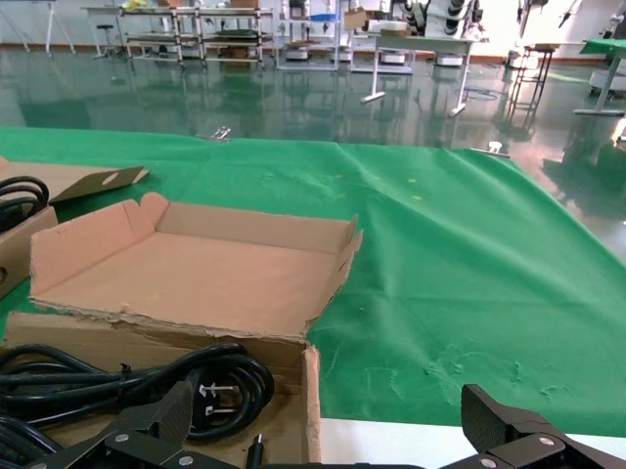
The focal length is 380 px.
[request] Compute the depth of the point at x=603, y=367 in camera coordinates. [cm] No need to be exact. Say it as you would aloud.
[reply] Twenty-nine centimetres.
[request] What's the z-distance of the point at x=12, y=227 from the camera in cm? No need to be exact. Say it as you would aloud.
[reply] Thirty-eight centimetres.
[request] depth of the point at x=85, y=141
[cm] No need to be exact. Say it as you would aloud.
[reply] Seventy-two centimetres.
[request] How far is the point at x=604, y=340 from where the picture was taken in cm? No need to be exact. Say it as you would aloud.
[reply] Thirty-one centimetres.
[request] Please report the distance between the lens and the point at x=371, y=139. [cm] No need to be exact. Say it as you would aloud.
[reply] Two hundred seventy-nine centimetres.
[request] Range to the point at x=541, y=350 in cm? No need to be exact. Say it as you would aloud.
[reply] Thirty centimetres.
[request] how far between the point at x=604, y=340 and the point at x=515, y=205
[cm] No need to be exact. Say it as you would aloud.
[reply] Twenty-four centimetres.
[request] Is the camera more than 95 centimetres away from the point at x=515, y=205? Write 1 for yes and 0 for no.
[reply] 0
